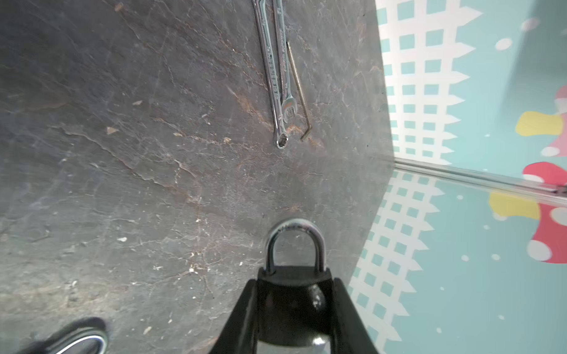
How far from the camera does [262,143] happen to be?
0.808 ft

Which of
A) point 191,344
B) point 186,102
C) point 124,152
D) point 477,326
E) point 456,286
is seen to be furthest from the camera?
point 456,286

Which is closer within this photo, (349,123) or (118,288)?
(118,288)

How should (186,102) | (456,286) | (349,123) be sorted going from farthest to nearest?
(456,286) → (349,123) → (186,102)

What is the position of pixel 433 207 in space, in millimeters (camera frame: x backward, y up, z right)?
(-649, -90, 479)

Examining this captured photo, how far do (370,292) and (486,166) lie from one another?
0.482 metres

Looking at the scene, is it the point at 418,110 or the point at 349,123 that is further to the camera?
the point at 418,110

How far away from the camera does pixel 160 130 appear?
0.166m

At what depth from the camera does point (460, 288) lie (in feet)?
1.727

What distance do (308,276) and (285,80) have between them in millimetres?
212

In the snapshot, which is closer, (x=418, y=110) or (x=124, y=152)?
(x=124, y=152)

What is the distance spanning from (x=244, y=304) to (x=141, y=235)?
13.9 cm

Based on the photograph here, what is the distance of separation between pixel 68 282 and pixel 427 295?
0.708 meters

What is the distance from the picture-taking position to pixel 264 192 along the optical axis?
0.267 m

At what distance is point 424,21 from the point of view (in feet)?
1.283

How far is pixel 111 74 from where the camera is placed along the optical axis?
13.8cm

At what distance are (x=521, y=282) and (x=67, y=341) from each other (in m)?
0.799

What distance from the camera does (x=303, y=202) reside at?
1.104ft

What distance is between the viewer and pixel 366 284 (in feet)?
2.071

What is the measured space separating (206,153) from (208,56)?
3.11 inches

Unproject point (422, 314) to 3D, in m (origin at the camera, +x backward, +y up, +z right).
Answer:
(-0.537, -0.337, 0.365)

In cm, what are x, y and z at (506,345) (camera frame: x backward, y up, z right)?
(-44.5, -34.8, 49.1)

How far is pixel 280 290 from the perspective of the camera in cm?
8.5
